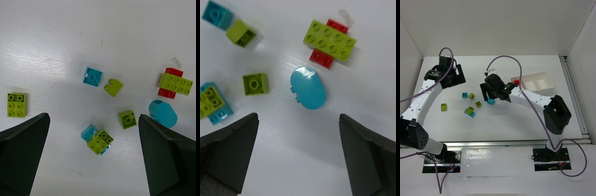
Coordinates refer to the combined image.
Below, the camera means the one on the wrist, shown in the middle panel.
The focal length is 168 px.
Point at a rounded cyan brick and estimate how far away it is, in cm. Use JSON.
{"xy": [308, 87], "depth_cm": 23.2}
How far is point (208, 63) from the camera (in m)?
0.276
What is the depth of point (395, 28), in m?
0.243
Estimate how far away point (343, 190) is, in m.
0.273
